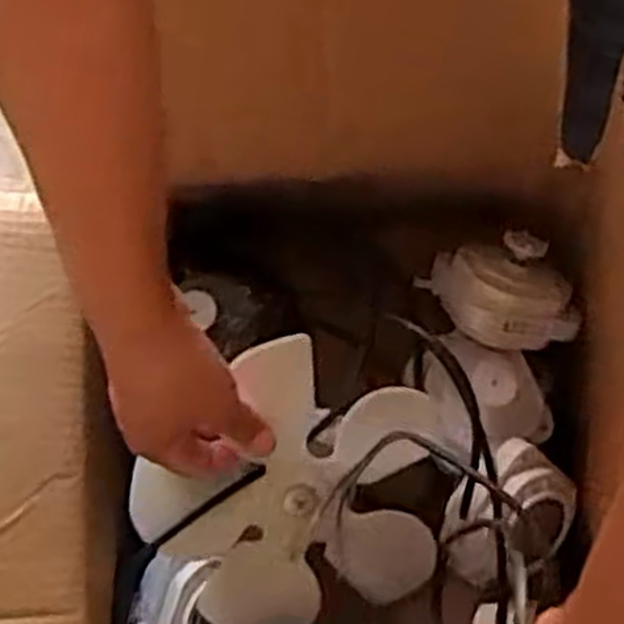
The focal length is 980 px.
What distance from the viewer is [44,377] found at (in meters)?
0.577

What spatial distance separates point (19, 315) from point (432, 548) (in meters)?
0.284

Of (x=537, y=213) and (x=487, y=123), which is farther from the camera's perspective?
(x=537, y=213)

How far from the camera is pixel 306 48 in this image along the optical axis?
0.562 metres

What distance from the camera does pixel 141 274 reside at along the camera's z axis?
45.9cm

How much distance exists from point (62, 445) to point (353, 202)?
262 mm

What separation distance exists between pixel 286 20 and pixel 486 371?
0.803ft

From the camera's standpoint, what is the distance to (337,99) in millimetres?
577

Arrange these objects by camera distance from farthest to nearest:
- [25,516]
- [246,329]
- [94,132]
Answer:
[246,329] > [25,516] > [94,132]

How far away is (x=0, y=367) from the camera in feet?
1.868

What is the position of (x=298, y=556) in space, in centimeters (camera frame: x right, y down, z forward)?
(-0.8, 14.7, 58.6)

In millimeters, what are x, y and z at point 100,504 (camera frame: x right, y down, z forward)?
(-127, 116, 591)

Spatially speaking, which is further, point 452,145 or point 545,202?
point 545,202

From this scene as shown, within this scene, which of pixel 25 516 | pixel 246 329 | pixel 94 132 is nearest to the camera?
pixel 94 132

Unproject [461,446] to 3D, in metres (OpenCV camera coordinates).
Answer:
(0.094, 0.085, 0.615)

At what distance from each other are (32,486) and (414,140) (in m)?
0.300

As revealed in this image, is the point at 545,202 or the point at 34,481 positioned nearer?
the point at 34,481

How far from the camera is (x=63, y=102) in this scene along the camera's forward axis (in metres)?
0.421

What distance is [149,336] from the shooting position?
0.469 m

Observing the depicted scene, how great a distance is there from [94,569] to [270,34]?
32.4cm

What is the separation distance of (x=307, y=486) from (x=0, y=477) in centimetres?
17.4

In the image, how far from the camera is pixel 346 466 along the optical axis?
58.1 centimetres

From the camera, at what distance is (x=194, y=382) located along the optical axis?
50.2 cm
